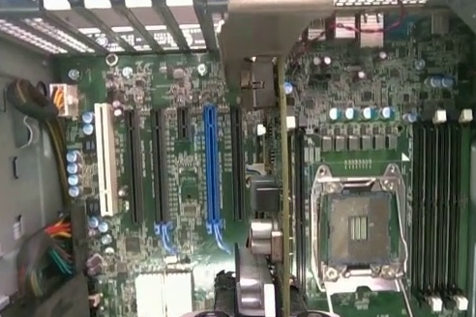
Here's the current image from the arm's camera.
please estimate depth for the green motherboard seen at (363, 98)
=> ~298 mm
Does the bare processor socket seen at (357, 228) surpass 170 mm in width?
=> No
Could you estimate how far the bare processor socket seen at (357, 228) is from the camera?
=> ~305 mm
